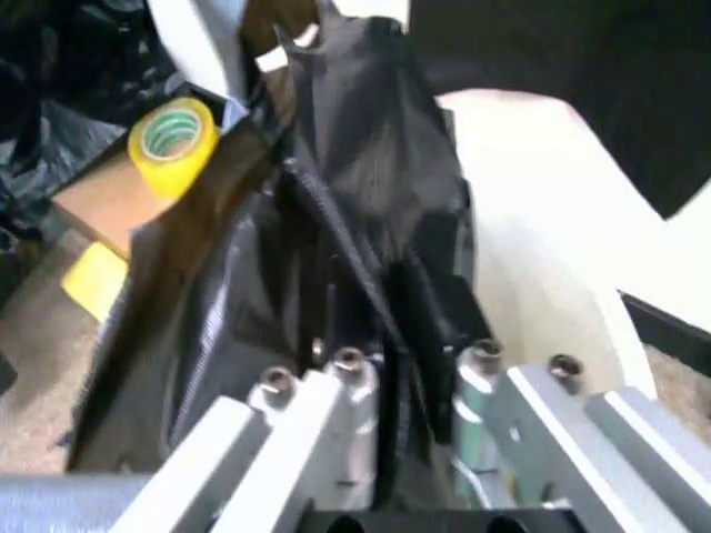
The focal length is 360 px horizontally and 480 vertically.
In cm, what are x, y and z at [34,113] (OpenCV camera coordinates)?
(-44.0, -15.9, 49.7)

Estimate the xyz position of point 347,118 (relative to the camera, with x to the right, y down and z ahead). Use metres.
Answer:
(-0.002, -0.040, 0.129)

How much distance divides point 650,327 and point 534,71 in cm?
28.2

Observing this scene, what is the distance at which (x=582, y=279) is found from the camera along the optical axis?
0.210 m

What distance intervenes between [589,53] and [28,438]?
26.20 inches

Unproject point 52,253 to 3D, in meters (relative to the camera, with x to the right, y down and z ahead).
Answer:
(-0.448, -0.015, 0.535)

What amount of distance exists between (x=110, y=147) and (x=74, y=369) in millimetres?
241

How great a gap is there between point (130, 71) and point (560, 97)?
609mm

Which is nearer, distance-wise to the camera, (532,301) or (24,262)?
(532,301)

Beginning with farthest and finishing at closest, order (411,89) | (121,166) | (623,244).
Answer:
(121,166), (623,244), (411,89)

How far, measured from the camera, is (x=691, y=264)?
14.12 inches

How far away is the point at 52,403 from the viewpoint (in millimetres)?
453

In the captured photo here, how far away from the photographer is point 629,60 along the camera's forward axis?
0.264 m

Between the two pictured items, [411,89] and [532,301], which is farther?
[532,301]

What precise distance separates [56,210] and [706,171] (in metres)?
0.748

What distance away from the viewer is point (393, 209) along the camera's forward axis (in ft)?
0.418

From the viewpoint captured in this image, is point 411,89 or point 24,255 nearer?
point 411,89

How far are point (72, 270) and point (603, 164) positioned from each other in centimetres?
66.7

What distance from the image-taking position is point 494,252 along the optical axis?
26.1 centimetres

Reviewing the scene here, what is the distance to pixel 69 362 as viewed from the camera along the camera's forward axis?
1.557 ft

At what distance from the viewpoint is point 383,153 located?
0.131 m

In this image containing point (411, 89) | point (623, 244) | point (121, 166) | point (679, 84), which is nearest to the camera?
point (411, 89)

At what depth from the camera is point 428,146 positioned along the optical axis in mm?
139
